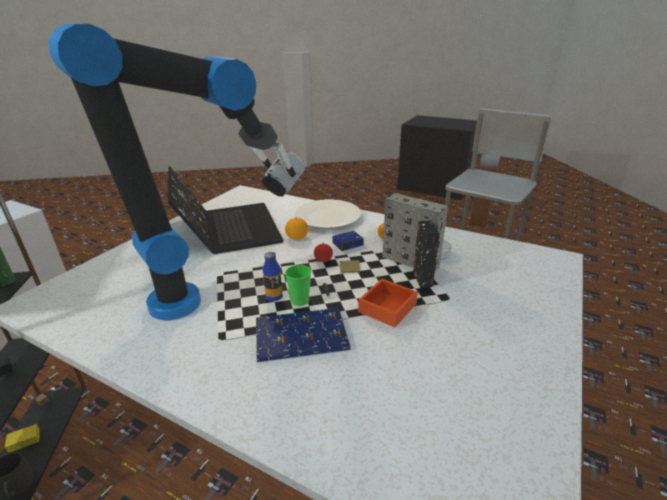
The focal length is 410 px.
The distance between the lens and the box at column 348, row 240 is 1.3 meters.
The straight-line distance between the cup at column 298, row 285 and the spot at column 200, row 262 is 0.4 meters.
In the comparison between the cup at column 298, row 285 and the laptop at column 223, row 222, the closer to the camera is the cup.
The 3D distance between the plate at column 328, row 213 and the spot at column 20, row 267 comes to 1.5 meters.
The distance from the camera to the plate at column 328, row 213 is 1.6 meters.
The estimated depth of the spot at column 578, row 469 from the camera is 0.7 meters.
